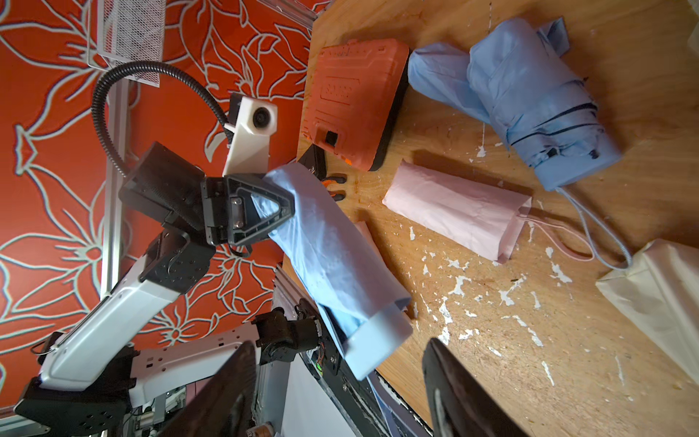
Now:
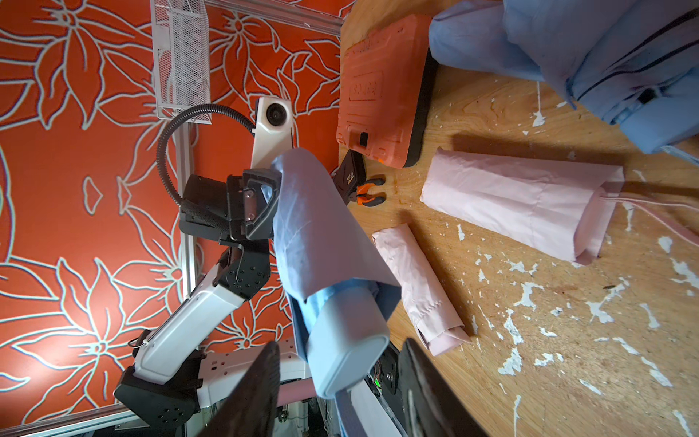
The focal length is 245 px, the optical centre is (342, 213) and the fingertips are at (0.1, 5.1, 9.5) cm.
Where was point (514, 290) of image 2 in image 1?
[450, 282]
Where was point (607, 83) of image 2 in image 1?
[531, 138]
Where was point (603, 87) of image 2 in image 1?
[528, 141]
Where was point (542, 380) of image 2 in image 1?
[463, 350]
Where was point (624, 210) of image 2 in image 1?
[529, 227]
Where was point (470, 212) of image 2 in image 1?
[426, 217]
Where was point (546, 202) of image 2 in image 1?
[484, 216]
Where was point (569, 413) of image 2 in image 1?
[478, 372]
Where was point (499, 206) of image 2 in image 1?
[450, 215]
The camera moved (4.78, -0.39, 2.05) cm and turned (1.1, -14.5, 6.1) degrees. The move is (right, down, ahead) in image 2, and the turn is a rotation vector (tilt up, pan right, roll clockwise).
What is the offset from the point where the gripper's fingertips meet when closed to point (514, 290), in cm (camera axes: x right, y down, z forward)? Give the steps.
Same point in image 1: (450, 282)
Lens distortion: small
Corrected for the turn = (450, 282) rotated by (-1.1, 14.5, -6.1) degrees = (545, 282)
Parallax in x = 545 − 514 = 31 px
Pixels from centre = 545 − 342 = 203 px
Depth = (focal length × move right − pixels from centre × move ahead) ÷ parallax = (245 × 4.78 − 203 × 2.05) ÷ 31 = (1171.1 − 416.15) ÷ 31 = 754.95 ÷ 31 = 24.4 cm
Right of the camera ≈ 17.3 cm
Down from the camera ≈ 7.2 cm
Offset = (right, down, depth) − fingertips = (17.3, 7.2, 24.4) − (0.1, 5.1, 9.5) = (17.2, 2.1, 14.9) cm
Between the fingers? no
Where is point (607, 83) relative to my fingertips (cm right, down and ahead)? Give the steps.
Same point in image 1: (531, 138)
Lens distortion: small
Corrected for the turn = (531, 138) rotated by (-1.1, 14.5, -6.1) degrees = (642, 94)
Parallax in x = 642 − 607 = 35 px
Pixels from centre = 642 − 342 = 300 px
Depth = (focal length × move right − pixels from centre × move ahead) ÷ parallax = (245 × 4.78 − 300 × 2.05) ÷ 35 = (1171.1 − 615) ÷ 35 = 556.1 ÷ 35 = 15.9 cm
Right of the camera ≈ 17.3 cm
Down from the camera ≈ -7.8 cm
Offset = (right, down, depth) − fingertips = (17.3, -7.8, 15.9) − (0.1, 5.1, 9.5) = (17.2, -12.9, 6.4) cm
Between the fingers? no
